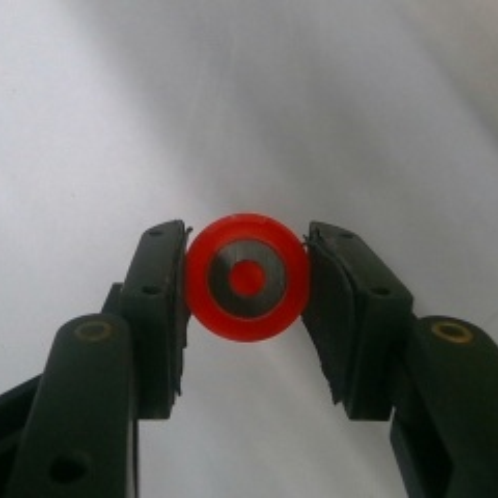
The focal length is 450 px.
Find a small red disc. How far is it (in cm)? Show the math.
Position in the image: (245, 279)
Edge pixels: (246, 214), (246, 341)
Size in the image = 341 - 214 = 127 px
True size ≈ 2.6 cm
Distance = focal length · true size / size in the image = 450 · 2.6 / 127 = 9.2 cm
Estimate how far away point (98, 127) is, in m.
0.166
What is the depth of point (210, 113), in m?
0.166
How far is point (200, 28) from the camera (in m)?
0.168
